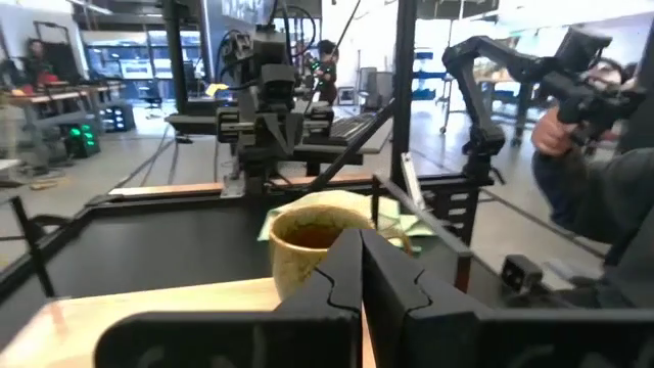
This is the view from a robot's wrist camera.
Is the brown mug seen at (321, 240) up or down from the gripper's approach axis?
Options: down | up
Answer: down
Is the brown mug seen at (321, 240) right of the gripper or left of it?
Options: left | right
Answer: left
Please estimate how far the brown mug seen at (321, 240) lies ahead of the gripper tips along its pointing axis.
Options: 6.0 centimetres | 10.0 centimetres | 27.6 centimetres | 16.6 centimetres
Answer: 16.6 centimetres
